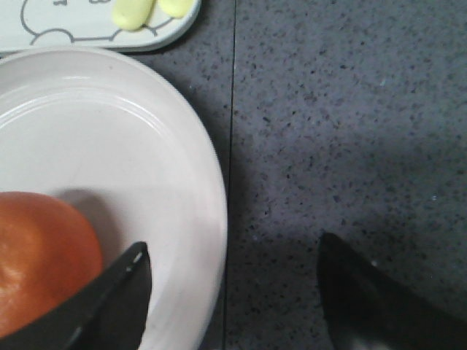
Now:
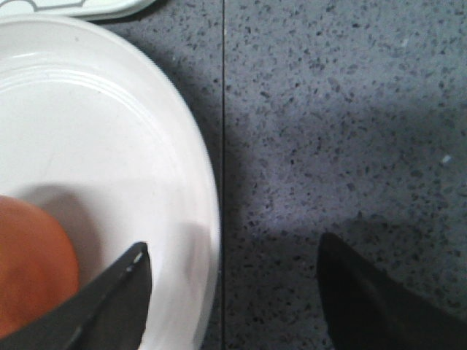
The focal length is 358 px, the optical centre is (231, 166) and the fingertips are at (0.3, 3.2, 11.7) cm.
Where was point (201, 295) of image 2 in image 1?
[208, 287]
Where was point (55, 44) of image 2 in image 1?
[90, 70]
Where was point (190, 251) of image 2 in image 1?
[200, 249]
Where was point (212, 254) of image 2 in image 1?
[219, 251]
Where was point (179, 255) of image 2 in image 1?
[189, 252]
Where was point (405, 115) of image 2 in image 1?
[382, 141]
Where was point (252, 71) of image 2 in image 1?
[256, 100]
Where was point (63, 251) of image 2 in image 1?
[90, 244]
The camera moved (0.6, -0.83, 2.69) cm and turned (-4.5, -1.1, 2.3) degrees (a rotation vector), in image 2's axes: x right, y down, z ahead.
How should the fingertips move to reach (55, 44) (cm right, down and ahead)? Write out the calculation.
Match in image 1: (90, 70)
Lens distortion: small
Corrected for the turn = (90, 70) rotated by (4.5, 1.1, -2.3) degrees = (90, 46)
Parallax in x = 90 - 55 = 35 px
Pixels from centre = 90 - 231 = -141 px
Depth = (focal length * move right - pixels from centre * move ahead) / parallax = (358 * 0.6 - (-141) * 2.69) / 35 = (214.8 - (-379.29)) / 35 = 594.09 / 35 = 17.0 cm
Right of the camera ~ -8.2 cm
Down from the camera ~ -5.7 cm
Offset = (right, down, depth) - fingertips = (-8.2, -5.7, 17.0) - (0.3, 3.2, 11.7) = (-8.5, -8.9, 5.3) cm
Between the fingers? no
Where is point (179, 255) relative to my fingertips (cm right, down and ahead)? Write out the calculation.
Match in image 1: (189, 252)
Lens distortion: small
Corrected for the turn = (189, 252) rotated by (4.5, 1.1, -2.3) degrees = (199, 224)
Parallax in y = 224 - 255 = -31 px
Pixels from centre = 224 - 166 = 58 px
Depth = (focal length * move down - pixels from centre * move ahead) / parallax = (358 * (-0.83) - 58 * 2.69) / (-31) = (-297.14 - 156.02) / (-31) = -453.16 / (-31) = 14.6 cm
Right of the camera = (x - centre x) * depth / focal length = (179 - 231) * 14.6 / 358 = -2.1 cm
Down from the camera = (y - centre y) * depth / focal length = (255 - 166) * 14.6 / 358 = 3.6 cm
Offset = (right, down, depth) - fingertips = (-2.1, 3.6, 14.6) - (0.3, 3.2, 11.7) = (-2.4, 0.4, 2.9) cm
Between the fingers? no
